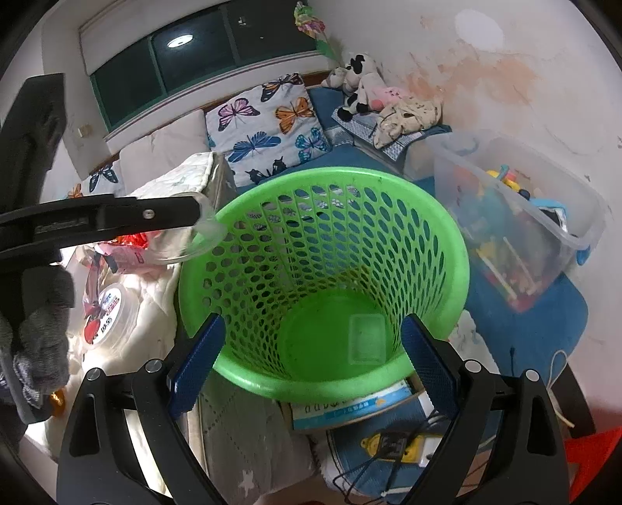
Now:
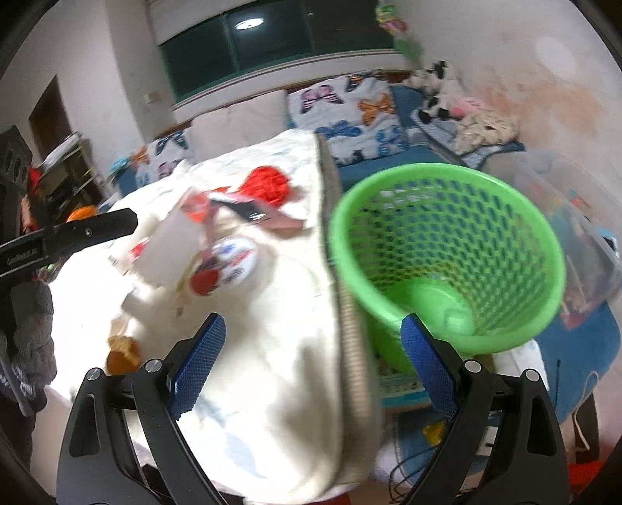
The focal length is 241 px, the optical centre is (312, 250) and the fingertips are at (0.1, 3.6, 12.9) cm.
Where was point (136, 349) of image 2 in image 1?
[63, 394]
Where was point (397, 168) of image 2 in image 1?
[268, 183]
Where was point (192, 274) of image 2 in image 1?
[86, 323]
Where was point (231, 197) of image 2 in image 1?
[104, 249]
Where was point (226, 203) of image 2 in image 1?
[103, 255]
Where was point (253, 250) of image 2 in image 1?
[119, 300]
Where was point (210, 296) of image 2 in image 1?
[92, 345]
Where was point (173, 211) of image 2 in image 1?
[74, 264]
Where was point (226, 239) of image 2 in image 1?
[109, 288]
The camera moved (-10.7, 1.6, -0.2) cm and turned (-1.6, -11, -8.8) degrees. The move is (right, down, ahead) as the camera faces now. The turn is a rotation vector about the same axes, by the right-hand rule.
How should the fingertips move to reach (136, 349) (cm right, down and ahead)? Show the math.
Match in image 1: (63, 394)
Lens distortion: too large to triangulate
Depth ≈ 16.6 cm
Right of the camera ≈ -16.5 cm
Down from the camera ≈ 9.3 cm
From the fingertips = (right, down, depth) - fingertips = (-16.5, 9.3, 16.6) - (0.1, 3.6, 12.9) = (-16.6, 5.7, 3.7) cm
If I closed now, would that point be between the fingertips? no
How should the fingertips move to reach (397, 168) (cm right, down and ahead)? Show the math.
Match in image 1: (268, 183)
Lens distortion: too large to triangulate
Depth ≈ 29.8 cm
Right of the camera ≈ 11.6 cm
Down from the camera ≈ -11.1 cm
From the fingertips = (right, down, depth) - fingertips = (11.6, -11.1, 29.8) - (0.1, 3.6, 12.9) = (11.5, -14.7, 16.9) cm
If I closed now, would that point be between the fingertips? no
